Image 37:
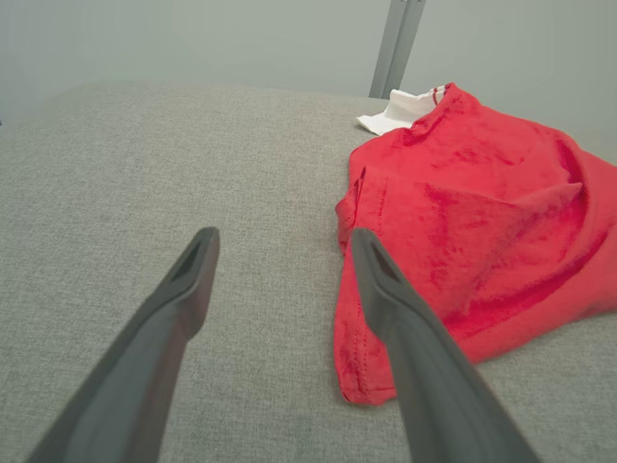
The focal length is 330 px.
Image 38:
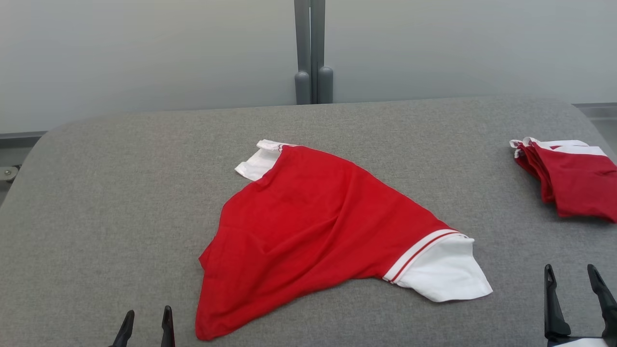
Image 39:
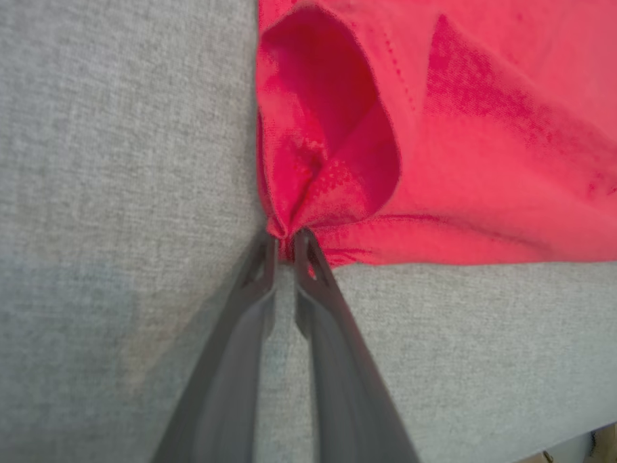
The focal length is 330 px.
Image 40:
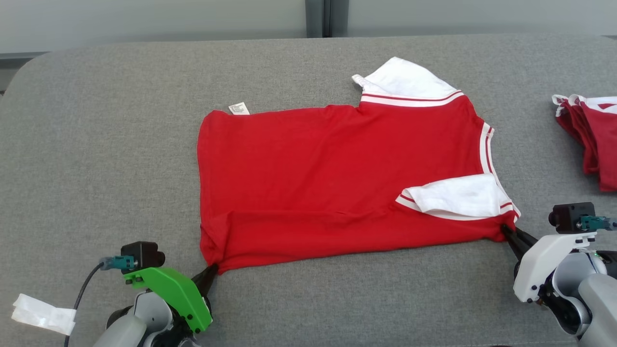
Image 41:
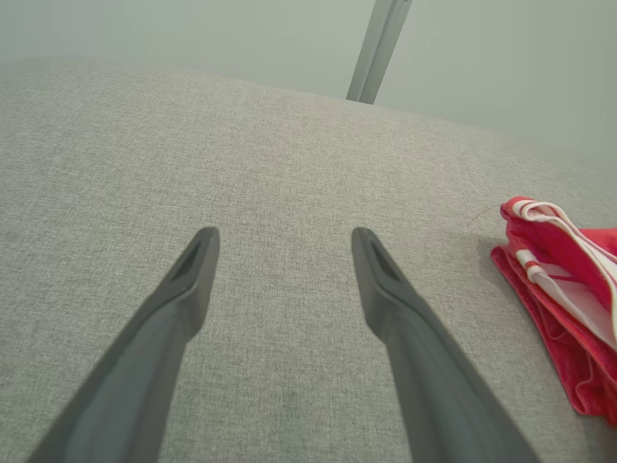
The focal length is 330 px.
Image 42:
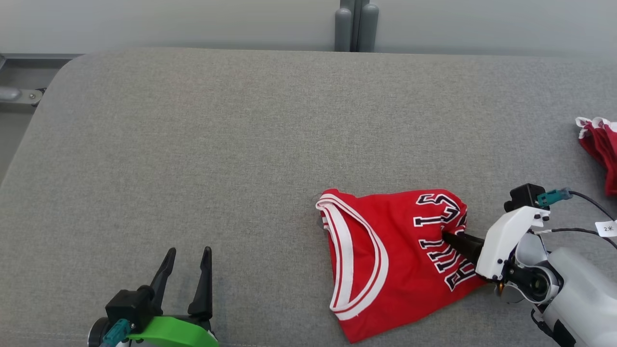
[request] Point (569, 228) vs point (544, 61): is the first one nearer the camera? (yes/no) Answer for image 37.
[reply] Yes
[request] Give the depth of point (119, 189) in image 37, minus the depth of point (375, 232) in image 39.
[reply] 13.2 cm
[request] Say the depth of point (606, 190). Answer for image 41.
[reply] 39.9 cm
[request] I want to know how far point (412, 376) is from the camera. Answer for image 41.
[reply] 6.8 cm
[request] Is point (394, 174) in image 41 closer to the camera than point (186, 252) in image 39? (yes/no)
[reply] No
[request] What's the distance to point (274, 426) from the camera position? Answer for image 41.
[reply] 14.8 cm
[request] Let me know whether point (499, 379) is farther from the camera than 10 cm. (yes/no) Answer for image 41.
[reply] Yes
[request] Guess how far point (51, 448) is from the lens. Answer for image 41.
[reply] 4.8 cm
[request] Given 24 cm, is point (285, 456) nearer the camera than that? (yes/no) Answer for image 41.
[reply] Yes
